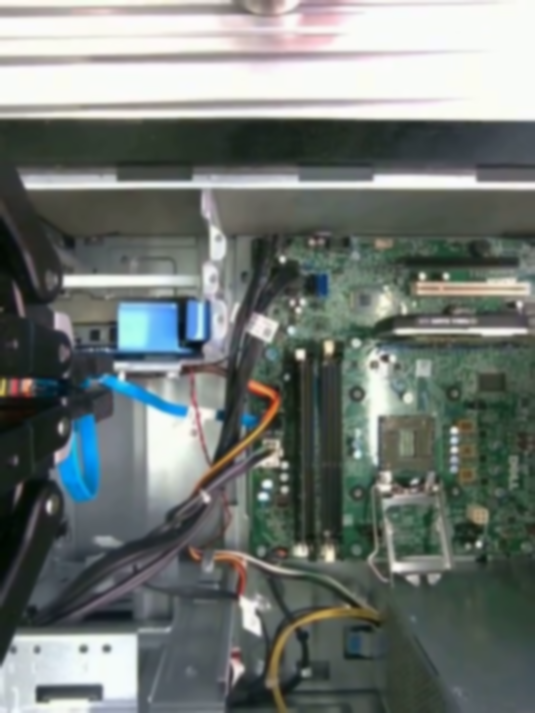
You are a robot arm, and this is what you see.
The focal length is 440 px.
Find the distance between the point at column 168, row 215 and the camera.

Its depth is about 30 cm.

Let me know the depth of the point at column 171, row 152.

Around 18 cm.

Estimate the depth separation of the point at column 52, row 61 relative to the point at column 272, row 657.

That's about 7 cm.

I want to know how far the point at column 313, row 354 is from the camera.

Estimated at 32 cm.

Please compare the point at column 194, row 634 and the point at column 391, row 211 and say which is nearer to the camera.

The point at column 194, row 634 is nearer.

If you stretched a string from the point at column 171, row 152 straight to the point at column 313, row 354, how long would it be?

Approximately 18 cm.

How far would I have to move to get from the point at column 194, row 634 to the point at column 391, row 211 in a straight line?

About 28 cm, straight-line.

